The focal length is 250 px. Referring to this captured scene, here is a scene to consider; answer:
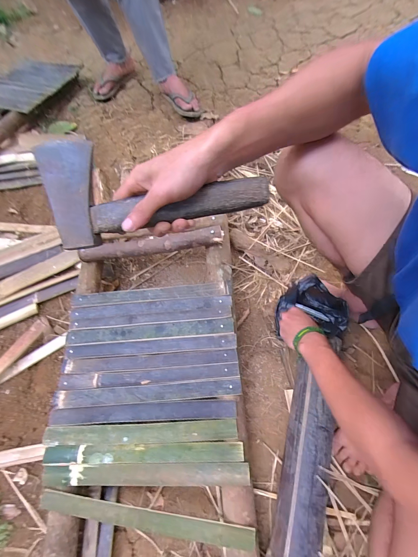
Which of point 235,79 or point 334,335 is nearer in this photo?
point 334,335

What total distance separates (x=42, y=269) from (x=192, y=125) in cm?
78.0

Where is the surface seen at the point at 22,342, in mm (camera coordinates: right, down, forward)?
(-502, 173, 675)

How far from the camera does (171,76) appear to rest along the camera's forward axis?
3.406 ft

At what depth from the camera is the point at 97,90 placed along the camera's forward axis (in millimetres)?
1115

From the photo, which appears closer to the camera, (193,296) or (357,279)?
(357,279)

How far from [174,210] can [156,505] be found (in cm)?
63.3

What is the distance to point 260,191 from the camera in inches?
11.71

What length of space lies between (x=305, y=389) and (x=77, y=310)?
1.871 feet

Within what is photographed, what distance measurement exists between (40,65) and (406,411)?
185.3 centimetres

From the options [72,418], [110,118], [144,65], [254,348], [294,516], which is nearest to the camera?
[294,516]

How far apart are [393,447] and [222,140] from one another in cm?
37.3

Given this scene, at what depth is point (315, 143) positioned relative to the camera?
34.8 cm

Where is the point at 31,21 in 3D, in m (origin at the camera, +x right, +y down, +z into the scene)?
(-1.184, -1.714, 1.670)

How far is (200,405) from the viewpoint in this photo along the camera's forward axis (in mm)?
528

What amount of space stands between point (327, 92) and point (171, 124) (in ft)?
3.038

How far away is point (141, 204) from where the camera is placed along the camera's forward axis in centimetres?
27.1

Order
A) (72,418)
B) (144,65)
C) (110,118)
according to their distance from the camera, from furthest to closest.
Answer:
1. (144,65)
2. (110,118)
3. (72,418)

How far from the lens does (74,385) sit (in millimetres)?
563

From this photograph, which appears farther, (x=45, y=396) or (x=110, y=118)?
(x=110, y=118)

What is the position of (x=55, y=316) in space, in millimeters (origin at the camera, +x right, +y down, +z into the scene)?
(-461, 115, 755)

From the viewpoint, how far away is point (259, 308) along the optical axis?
27.45 inches

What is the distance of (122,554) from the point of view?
51.3 centimetres
